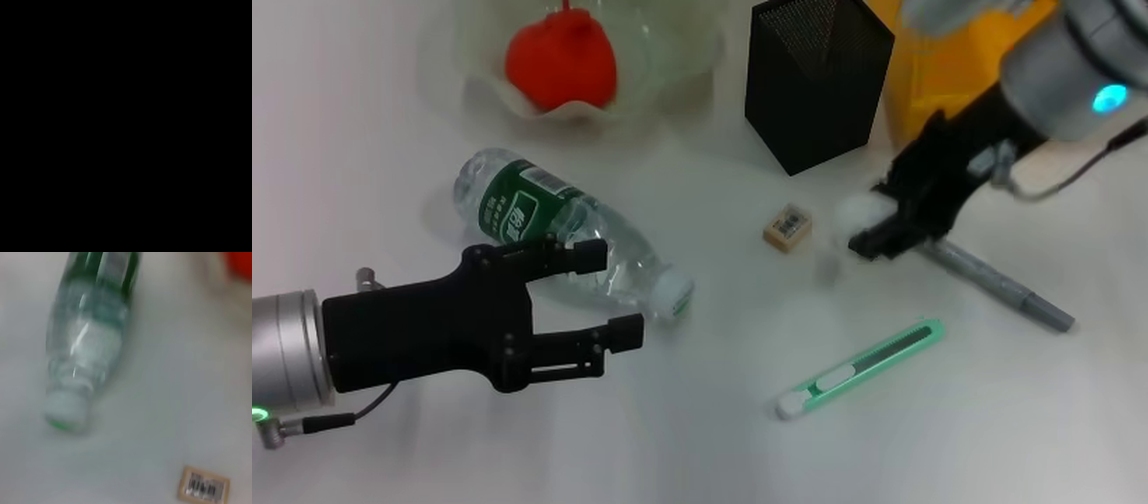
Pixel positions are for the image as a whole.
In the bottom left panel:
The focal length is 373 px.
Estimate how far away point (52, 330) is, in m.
0.280
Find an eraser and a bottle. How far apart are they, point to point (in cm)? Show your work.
Eraser: pixel (204, 486), depth: about 25.9 cm
Bottle: pixel (93, 328), depth: about 27.0 cm
Gap across the image: about 13.5 cm
Depth gap = 27.0 - 25.9 = 1.1 cm
Straight-line distance = sqrt(gap across the image^2 + depth gap^2) = sqrt(13.5^2 + 1.1^2) = 13.5 cm
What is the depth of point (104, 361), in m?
0.277
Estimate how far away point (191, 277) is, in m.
0.345
